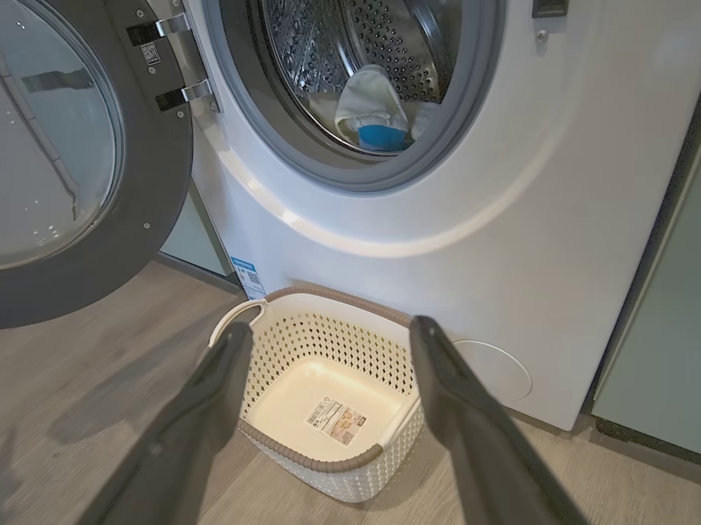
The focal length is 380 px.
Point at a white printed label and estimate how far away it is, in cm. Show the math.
Location: (338, 420)
Opposite edges: (315, 408), (357, 431)
Span in the image = √((357 − 315)² + (431 − 408)²) = 48 px
Real span ≈ 7.2 cm
Distance from the camera = focal length × real span / span in the image = 380 × 7.2 / 48 = 57.0 cm
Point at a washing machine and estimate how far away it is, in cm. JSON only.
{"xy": [35, 114], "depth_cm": 38.9}
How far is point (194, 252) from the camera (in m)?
0.805
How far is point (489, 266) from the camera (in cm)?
37.5
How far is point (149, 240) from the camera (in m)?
0.507
